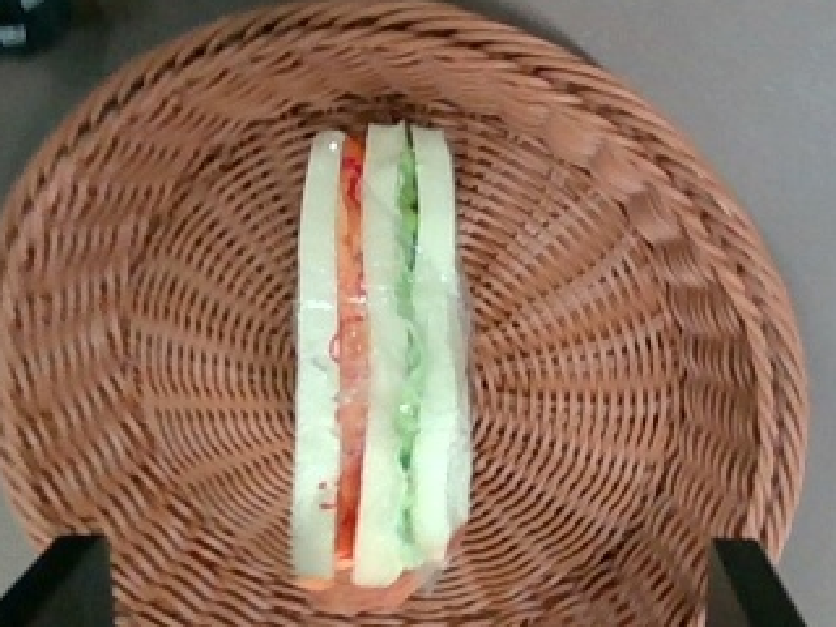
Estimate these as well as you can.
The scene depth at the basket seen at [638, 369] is 0.38 m.
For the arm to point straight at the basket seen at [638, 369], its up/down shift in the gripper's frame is 0.04 m down.
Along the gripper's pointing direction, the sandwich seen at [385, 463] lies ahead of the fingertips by 0.12 m.
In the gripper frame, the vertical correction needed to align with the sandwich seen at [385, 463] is 0.04 m down.
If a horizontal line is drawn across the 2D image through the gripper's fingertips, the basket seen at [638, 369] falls above it.
